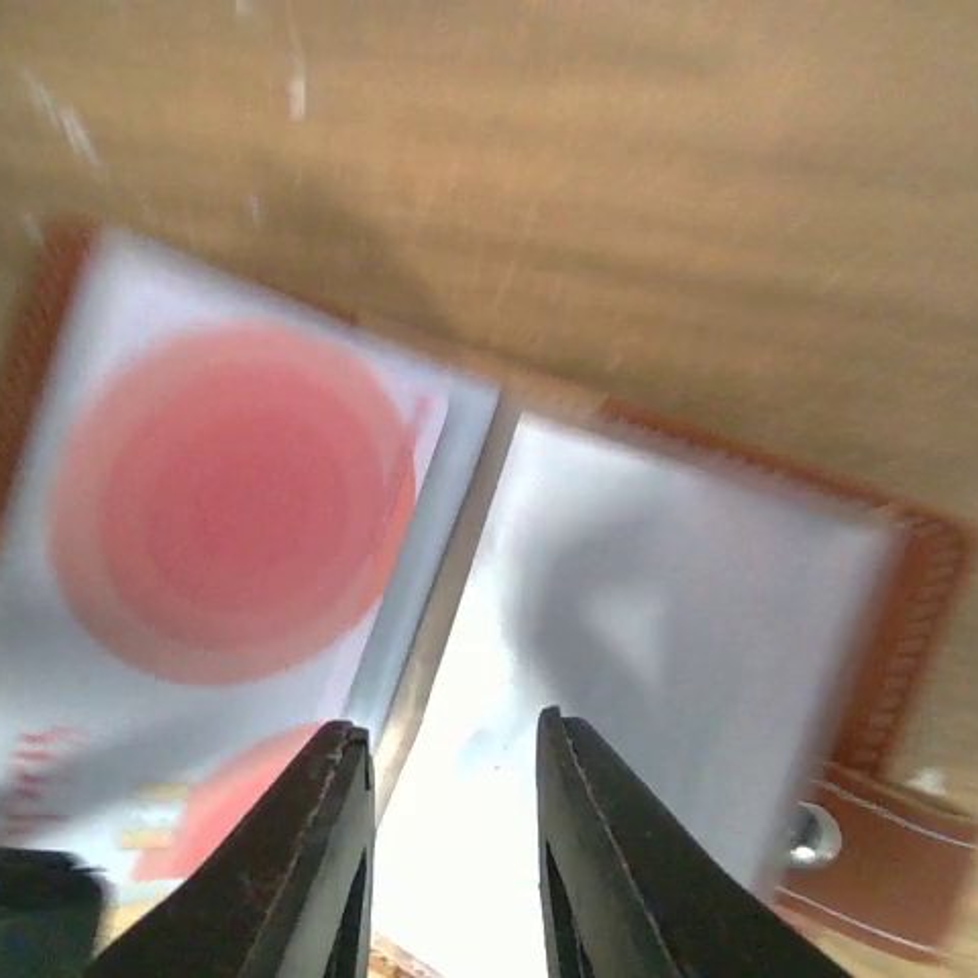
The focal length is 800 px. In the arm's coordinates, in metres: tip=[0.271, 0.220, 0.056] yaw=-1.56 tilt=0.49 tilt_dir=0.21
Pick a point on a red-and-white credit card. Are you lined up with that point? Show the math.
Red-and-white credit card: at (235, 510)
Where the gripper would land: (474, 710)
Error right in the image ≈ -0.039 m
Error up in the image ≈ 0.031 m
Image right, in the arm's axes = (cos(yaw), sin(yaw)) = (cos(-1.56), sin(-1.56)) = (0.011, -1.000)
Image up, in the arm's axes = (-sin(yaw), cos(yaw)) = (1.000, 0.011)
Move = error right × image right + error up × image up = -0.039 × (0.011, -1.000) + 0.031 × (1.000, 0.011) = (0.031, 0.039) m
Goal = tip + move = (0.271, 0.220) + (0.031, 0.039) = (0.302, 0.259) m
Distance to move = √(0.031² + 0.039²) = 0.050 m
Lined up (within 0.02 m)? 0.050 ≥ 0.02, so no
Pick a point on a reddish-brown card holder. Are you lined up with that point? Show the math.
Reddish-brown card holder: at (928, 591)
Where the gripper would land: (474, 710)
Error right in the image ≈ 0.074 m
Error up in the image ≈ 0.017 m
Image right, in the arm's axes = (cos(yaw), sin(yaw)) = (cos(-1.56), sin(-1.56)) = (0.011, -1.000)
Image up, in the arm's axes = (-sin(yaw), cos(yaw)) = (1.000, 0.011)
Move = error right × image right + error up × image up = 0.074 × (0.011, -1.000) + 0.017 × (1.000, 0.011) = (0.018, -0.074) m
Goal = tip + move = (0.271, 0.220) + (0.018, -0.074) = (0.289, 0.146) m
Distance to move = √(0.018² + (-0.074)²) = 0.076 m
Lined up (within 0.02 m)? 0.076 ≥ 0.02, so no
